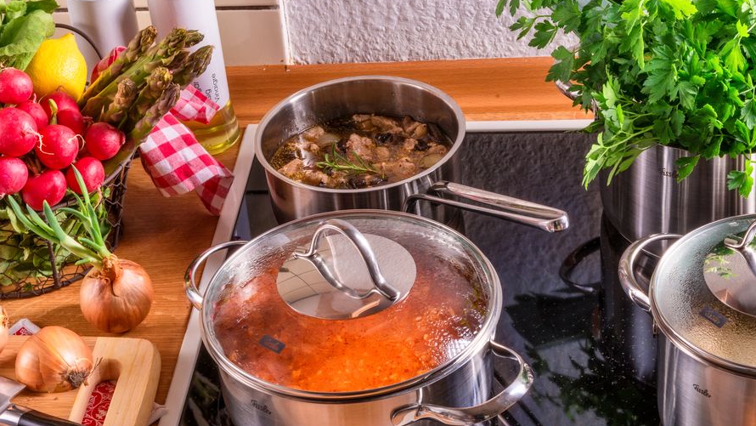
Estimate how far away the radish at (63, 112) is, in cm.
104.2
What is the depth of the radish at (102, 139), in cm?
105.0
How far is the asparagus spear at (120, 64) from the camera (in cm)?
109.0
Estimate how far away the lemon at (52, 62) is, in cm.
106.3
